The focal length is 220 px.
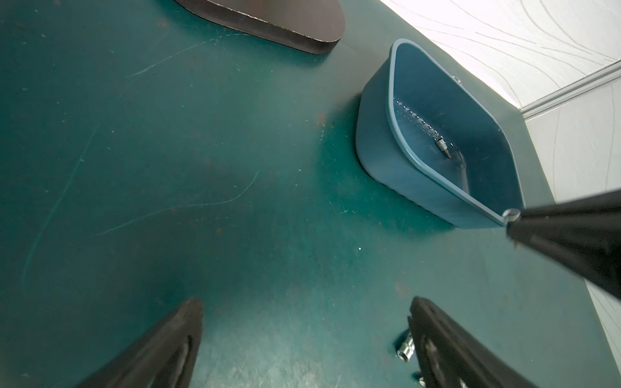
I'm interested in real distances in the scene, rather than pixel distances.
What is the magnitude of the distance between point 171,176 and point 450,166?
14.13 inches

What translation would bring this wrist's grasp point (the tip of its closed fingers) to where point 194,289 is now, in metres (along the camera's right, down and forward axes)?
(-0.072, 0.009, 0.042)

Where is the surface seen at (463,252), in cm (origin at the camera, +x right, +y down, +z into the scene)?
(20.8, 8.0, 29.1)

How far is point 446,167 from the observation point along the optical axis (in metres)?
0.324

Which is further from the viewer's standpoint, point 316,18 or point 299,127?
point 316,18

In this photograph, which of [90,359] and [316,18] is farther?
[316,18]

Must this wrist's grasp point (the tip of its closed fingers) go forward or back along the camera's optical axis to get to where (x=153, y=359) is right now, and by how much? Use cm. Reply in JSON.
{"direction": "back", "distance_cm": 2.9}

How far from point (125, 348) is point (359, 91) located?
303mm

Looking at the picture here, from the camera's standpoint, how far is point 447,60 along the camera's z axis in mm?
479

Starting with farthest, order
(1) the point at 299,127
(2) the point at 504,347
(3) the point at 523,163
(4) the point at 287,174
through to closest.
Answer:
(3) the point at 523,163
(2) the point at 504,347
(1) the point at 299,127
(4) the point at 287,174

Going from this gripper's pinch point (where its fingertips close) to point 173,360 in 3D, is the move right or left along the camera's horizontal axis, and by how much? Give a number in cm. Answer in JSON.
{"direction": "left", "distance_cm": 4.8}

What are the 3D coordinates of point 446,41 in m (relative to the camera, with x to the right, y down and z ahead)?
(0.301, -0.299, 0.470)

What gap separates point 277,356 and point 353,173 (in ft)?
0.539

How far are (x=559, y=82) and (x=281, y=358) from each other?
89.4 cm

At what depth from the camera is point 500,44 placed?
486 mm

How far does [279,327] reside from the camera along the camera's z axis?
15.5 cm

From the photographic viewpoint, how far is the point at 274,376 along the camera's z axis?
0.145m

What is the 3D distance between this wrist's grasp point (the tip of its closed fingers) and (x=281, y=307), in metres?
0.074

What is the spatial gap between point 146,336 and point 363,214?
0.188 meters

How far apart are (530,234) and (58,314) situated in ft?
0.993

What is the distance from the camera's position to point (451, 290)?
25.8cm

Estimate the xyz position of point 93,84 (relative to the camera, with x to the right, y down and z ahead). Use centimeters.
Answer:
(-13.9, -6.4, 14.1)

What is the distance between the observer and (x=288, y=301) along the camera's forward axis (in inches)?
6.42

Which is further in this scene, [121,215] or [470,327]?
[470,327]

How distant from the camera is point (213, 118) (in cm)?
17.5

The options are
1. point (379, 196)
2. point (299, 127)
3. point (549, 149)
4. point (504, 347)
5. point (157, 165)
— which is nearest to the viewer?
point (157, 165)

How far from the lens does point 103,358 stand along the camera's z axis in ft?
0.361
